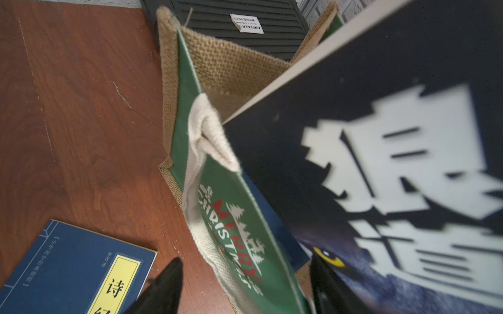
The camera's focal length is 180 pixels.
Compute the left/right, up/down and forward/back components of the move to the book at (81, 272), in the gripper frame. 20.7cm to the left, 12.6cm down, 7.4cm forward
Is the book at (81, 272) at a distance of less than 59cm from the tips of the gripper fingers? yes
